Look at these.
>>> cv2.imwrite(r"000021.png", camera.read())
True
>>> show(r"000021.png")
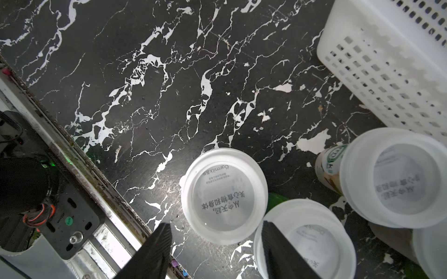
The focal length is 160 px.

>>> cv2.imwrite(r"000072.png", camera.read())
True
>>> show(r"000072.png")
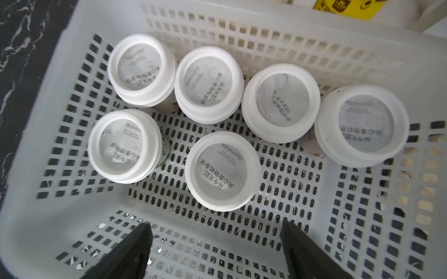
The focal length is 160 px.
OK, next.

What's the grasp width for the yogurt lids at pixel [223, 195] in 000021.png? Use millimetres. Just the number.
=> 70
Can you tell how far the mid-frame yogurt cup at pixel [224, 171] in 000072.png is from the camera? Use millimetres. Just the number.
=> 151
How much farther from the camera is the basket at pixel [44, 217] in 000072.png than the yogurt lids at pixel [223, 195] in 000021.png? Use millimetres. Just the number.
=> 20
